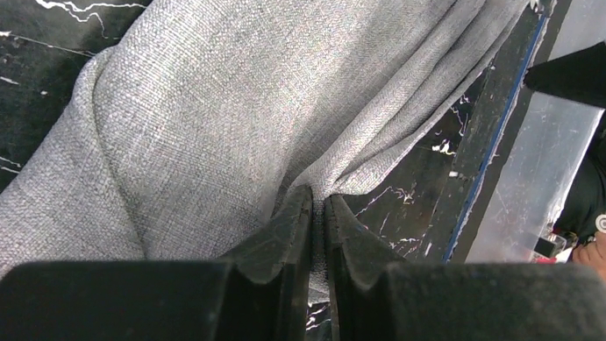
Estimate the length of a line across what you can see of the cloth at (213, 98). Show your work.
Actual size ≈ 9.6 cm
Edges: (124, 36), (349, 193)
Size in the image = sqrt((349 - 124)^2 + (193 - 36)^2) = 274 px
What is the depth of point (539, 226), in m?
0.666
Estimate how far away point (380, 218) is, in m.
0.267
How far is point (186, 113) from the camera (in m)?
0.128
